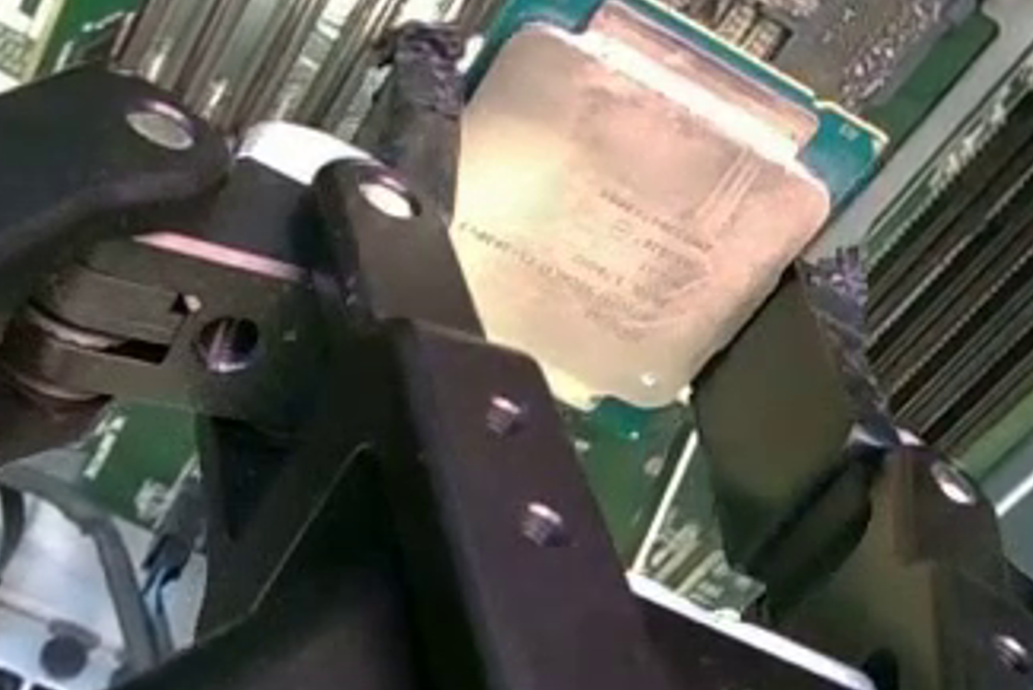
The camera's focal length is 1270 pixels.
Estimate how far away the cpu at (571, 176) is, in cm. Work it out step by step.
Real span ≈ 4.2 cm
Edges: (461, 111), (768, 291)
Apparent span = √((768 − 461)² + (291 − 111)²) = 356 px
Depth = focal length × real span / apparent span = 1270 × 4.2 / 356 = 15.0 cm
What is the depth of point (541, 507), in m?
0.080
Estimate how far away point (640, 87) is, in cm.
13.5
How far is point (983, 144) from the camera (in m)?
0.195
